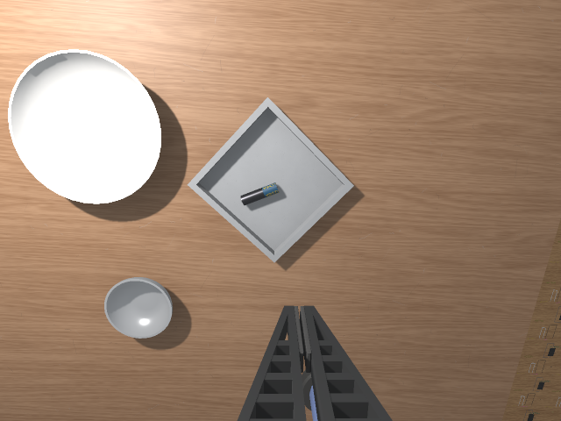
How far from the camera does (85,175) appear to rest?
1.310 feet

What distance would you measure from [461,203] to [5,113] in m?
0.610

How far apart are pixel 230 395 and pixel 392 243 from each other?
1.157ft

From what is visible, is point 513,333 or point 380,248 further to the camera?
point 513,333

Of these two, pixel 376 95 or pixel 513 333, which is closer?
pixel 376 95

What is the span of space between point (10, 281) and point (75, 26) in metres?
0.358

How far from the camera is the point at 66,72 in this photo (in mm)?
363

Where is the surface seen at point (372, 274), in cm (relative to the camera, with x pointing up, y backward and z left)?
(-9.4, -45.5, -13.6)

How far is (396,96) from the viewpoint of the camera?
1.297ft

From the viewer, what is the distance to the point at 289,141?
0.403 metres

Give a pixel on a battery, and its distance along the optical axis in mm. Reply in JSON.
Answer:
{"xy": [259, 194], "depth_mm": 404}

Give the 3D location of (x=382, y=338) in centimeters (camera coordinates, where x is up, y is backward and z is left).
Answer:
(-19.9, -48.2, -15.9)

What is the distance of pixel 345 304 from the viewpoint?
1.529ft

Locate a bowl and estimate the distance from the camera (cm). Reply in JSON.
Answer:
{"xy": [84, 126], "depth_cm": 39.1}

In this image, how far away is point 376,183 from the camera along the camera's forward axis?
42.2 centimetres

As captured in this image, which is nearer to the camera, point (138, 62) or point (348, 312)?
point (138, 62)

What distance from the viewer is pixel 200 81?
0.385 meters

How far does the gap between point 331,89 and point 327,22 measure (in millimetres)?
76

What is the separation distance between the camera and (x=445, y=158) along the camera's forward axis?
0.416 metres

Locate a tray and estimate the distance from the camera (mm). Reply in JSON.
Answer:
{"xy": [265, 164], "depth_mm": 409}
